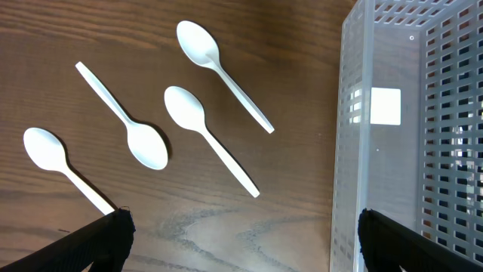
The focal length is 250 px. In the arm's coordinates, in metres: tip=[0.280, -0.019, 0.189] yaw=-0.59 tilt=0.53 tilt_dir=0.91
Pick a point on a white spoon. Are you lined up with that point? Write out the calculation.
White spoon: pixel (183, 105)
Going straight down, the gripper lands at: (235, 176)
Error right in the picture ≈ -0.063 m
Error up in the picture ≈ 0.084 m
Picture right, in the arm's axes = (cos(yaw), sin(yaw)) = (cos(-0.59), sin(-0.59)) = (0.831, -0.556)
Picture up, in the arm's axes = (-sin(yaw), cos(yaw)) = (0.556, 0.831)
Move = error right * picture right + error up * picture up = -0.063 * (0.831, -0.556) + 0.084 * (0.556, 0.831) = (-0.006, 0.105) m
Goal = tip + move = (0.280, -0.019) + (-0.006, 0.105) = (0.274, 0.086) m
Distance to move = sqrt((-0.006)^2 + 0.105^2) = 0.105 m
Lined up (within 0.02 m)? 0.105 >= 0.02, so no
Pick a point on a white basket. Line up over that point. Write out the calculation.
White basket: pixel (408, 174)
Going straight down, the gripper lands at: (235, 176)
Error right in the picture ≈ 0.213 m
Error up in the picture ≈ 0.003 m
Picture right, in the arm's axes = (cos(yaw), sin(yaw)) = (cos(-0.59), sin(-0.59)) = (0.831, -0.556)
Picture up, in the arm's axes = (-sin(yaw), cos(yaw)) = (0.556, 0.831)
Move = error right * picture right + error up * picture up = 0.213 * (0.831, -0.556) + 0.003 * (0.556, 0.831) = (0.179, -0.116) m
Goal = tip + move = (0.280, -0.019) + (0.179, -0.116) = (0.459, -0.135) m
Distance to move = sqrt(0.179^2 + (-0.116)^2) = 0.213 m
Lined up before the move (within 0.02 m)? 0.213 >= 0.02, so no
